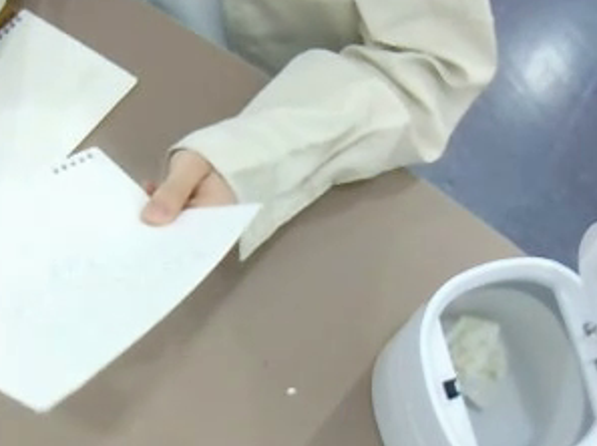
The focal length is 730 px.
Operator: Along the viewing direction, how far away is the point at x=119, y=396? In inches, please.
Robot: Depth: 20.1in.
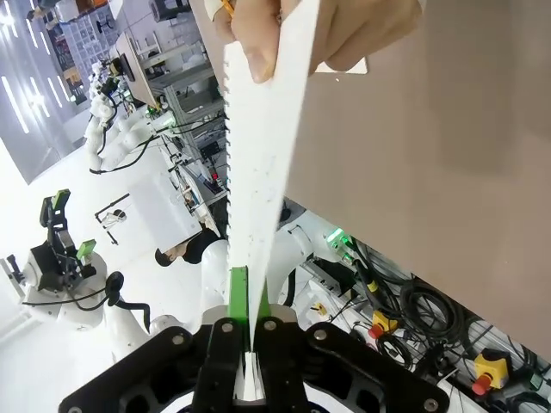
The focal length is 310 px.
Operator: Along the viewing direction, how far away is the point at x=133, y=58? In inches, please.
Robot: Depth: 63.5in.
